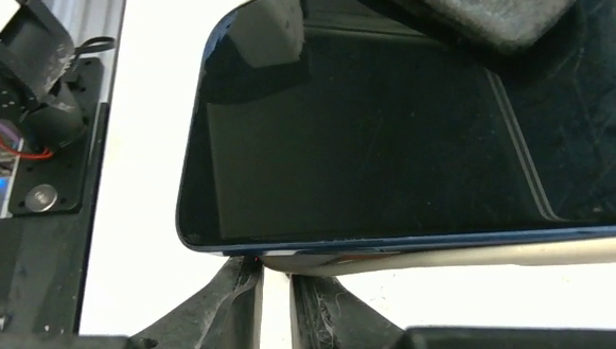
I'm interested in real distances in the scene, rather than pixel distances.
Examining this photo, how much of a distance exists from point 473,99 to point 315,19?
0.043 m

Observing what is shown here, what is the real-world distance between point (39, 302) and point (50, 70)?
0.201m

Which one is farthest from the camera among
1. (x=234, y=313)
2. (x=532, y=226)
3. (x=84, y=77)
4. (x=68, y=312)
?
(x=84, y=77)

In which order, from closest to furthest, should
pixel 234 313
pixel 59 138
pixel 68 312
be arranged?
1. pixel 234 313
2. pixel 68 312
3. pixel 59 138

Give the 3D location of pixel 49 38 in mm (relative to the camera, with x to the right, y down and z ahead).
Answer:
(-221, -116, 387)

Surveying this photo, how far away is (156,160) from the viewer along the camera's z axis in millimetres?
464

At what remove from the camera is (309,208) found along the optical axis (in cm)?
8.5

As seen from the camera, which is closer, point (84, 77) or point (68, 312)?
point (68, 312)

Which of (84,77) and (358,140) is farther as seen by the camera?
(84,77)

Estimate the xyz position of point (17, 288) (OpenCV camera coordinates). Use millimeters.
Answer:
(-258, 101, 388)

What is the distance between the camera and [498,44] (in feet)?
0.243

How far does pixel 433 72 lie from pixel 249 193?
4.2 centimetres

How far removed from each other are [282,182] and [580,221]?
5.0cm

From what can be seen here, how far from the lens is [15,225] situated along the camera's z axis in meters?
0.421

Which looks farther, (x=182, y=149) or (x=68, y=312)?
(x=182, y=149)

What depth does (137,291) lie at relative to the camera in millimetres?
390

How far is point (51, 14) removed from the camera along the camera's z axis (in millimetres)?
387

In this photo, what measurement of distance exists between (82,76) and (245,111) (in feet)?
1.592

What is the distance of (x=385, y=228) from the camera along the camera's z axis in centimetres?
7.7

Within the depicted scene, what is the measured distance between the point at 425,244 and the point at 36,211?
0.447 meters

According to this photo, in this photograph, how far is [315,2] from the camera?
0.106 metres

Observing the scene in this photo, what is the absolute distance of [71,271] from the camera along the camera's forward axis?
39.8cm

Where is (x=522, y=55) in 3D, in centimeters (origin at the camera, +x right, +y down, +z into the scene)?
(3.3, -1.8, 7.4)
